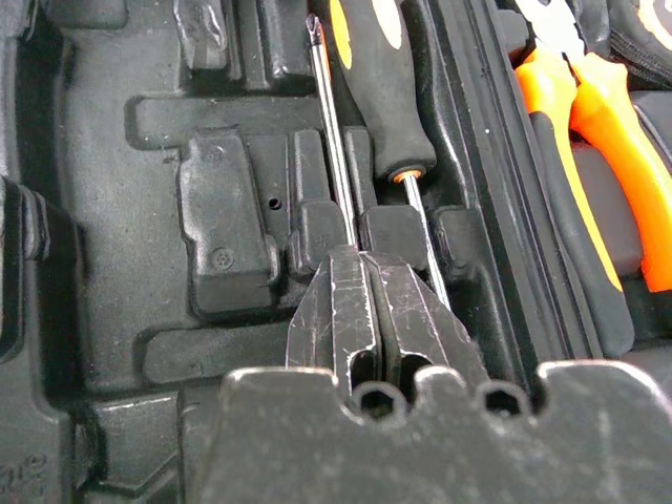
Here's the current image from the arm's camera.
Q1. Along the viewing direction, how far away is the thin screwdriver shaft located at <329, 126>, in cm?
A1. Maybe 12.6 cm.

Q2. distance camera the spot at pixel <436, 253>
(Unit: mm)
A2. It's roughly 120 mm from the lens.

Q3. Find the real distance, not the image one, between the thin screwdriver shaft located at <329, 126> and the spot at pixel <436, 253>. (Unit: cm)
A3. Just about 5.0 cm.

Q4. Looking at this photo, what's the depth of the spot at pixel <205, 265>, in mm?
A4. The spot at pixel <205, 265> sits about 104 mm away.

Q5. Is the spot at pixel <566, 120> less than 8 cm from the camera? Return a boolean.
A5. false

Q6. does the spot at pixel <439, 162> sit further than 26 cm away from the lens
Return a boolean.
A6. false

